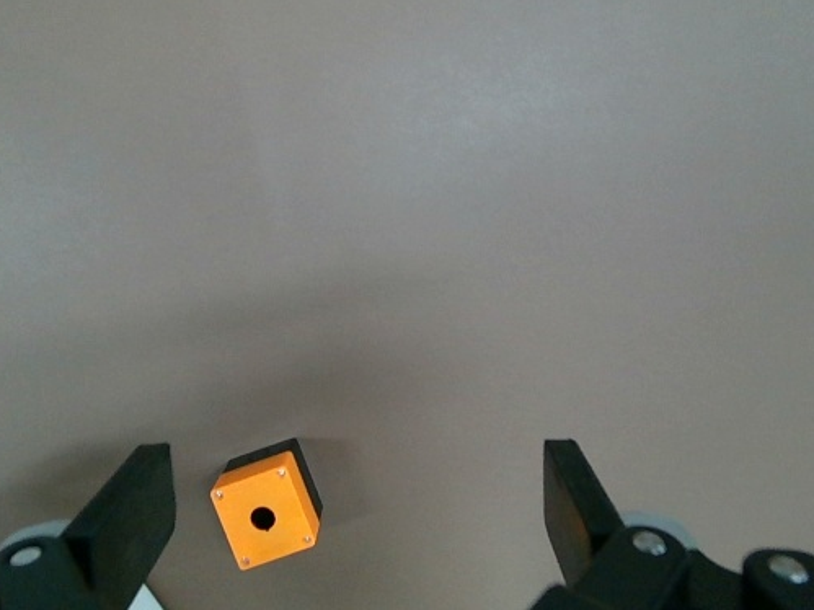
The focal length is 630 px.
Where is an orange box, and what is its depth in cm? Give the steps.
Pixel: (266, 503)
Opposite edges: (248, 455), (285, 556)
Size in pixels = √((285 - 248)² + (556 - 455)²) = 108 px
Real size ≈ 9.4 cm
Distance from the camera = focal length × real size / size in pixels = 630 × 9.4 / 108 = 54.8 cm
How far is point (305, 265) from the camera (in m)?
0.594
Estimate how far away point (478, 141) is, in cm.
58.6
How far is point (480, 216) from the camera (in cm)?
59.1
